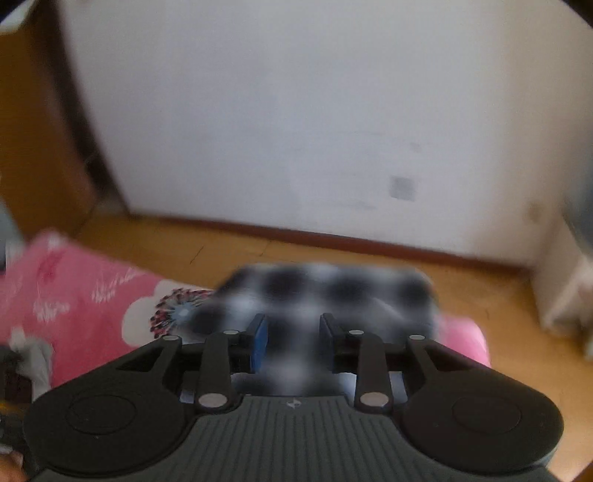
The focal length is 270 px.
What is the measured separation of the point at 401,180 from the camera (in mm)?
777

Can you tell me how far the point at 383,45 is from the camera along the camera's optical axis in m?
0.519

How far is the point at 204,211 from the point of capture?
1220 mm

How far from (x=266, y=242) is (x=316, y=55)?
0.771 metres

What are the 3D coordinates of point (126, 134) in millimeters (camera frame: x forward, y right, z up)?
(1048, -794, 556)

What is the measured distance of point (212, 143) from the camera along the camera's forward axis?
92.8 centimetres

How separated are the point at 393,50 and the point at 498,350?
885 mm

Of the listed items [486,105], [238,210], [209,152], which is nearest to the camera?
[486,105]

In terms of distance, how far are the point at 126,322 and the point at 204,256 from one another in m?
0.868

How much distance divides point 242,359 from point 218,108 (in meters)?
0.926

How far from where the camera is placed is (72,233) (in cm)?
162.5

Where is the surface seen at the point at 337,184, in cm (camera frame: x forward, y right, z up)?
(87.6, 14.2, 21.9)

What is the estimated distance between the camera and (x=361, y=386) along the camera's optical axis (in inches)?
2.42

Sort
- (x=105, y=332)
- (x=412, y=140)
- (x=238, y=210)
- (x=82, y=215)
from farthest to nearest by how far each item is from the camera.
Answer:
(x=82, y=215)
(x=238, y=210)
(x=412, y=140)
(x=105, y=332)

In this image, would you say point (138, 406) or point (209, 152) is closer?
point (138, 406)

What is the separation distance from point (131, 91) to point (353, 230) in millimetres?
1082

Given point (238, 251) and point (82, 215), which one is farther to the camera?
point (82, 215)

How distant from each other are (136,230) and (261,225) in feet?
2.749

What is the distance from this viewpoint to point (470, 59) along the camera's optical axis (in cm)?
44.6

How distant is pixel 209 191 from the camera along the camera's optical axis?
1.114m

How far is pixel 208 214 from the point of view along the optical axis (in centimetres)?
122.0

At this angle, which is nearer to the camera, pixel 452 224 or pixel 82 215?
pixel 452 224

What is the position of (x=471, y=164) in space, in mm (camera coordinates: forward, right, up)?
(641, 505, 249)
